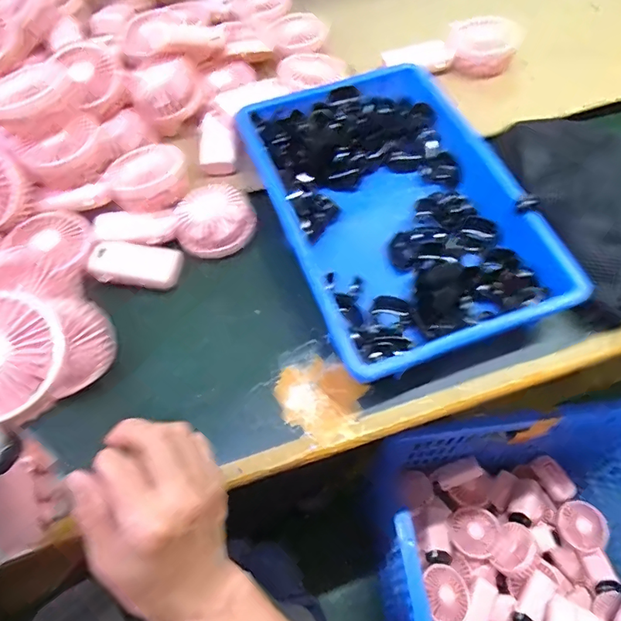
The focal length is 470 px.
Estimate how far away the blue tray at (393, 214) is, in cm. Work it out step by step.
Edge pixels: (353, 76), (473, 343)
Actual size ≈ 32.7 cm
Apparent size = sqrt((473 - 353)^2 + (343 - 76)^2) = 293 px
Distance = focal length * actual size / apparent size = 470 * 32.7 / 293 = 52.5 cm
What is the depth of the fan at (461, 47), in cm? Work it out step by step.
Edge pixels: (382, 53), (515, 53)
Actual size ≈ 18.9 cm
Apparent size = 515 - 382 = 133 px
Distance = focal length * actual size / apparent size = 470 * 18.9 / 133 = 66.8 cm
